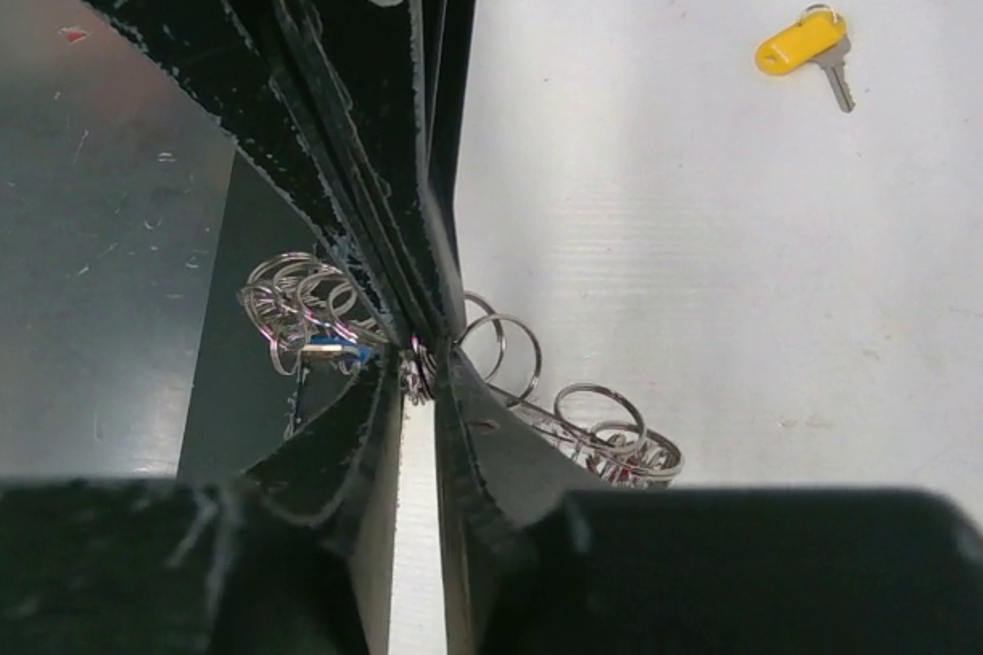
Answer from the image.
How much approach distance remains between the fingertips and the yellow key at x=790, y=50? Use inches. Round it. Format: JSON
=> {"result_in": 10}
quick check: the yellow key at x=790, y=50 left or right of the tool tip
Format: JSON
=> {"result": "right"}
